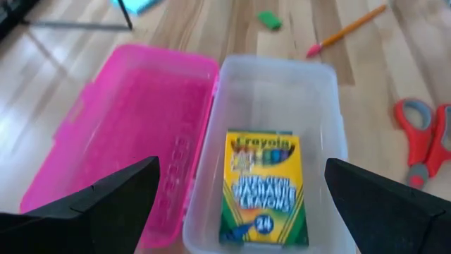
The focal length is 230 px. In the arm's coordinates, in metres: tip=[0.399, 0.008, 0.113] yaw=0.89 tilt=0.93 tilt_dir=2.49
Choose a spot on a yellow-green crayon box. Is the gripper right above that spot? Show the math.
Yellow-green crayon box: at (262, 189)
Spot straight below the gripper: (244, 213)
Error right in the image ~ 0.016 m
Error up in the image ~ 0.020 m
Image right, in the arm's axes = (cos(yaw), sin(yaw)) = (cos(0.89), sin(0.89)) = (0.629, 0.777)
Image up, in the arm's axes = (-sin(yaw), cos(yaw)) = (-0.777, 0.629)
Move = error right * image right + error up * image up = 0.016 * (0.629, 0.777) + 0.020 * (-0.777, 0.629) = (-0.005, 0.025) m
New position = tip + move = (0.399, 0.008) + (-0.005, 0.025) = (0.394, 0.033) m
Length of the move = sqrt((-0.005)**2 + 0.025**2) = 0.025 m
Lined up (within 0.02 m)? 0.025 >= 0.02, so no
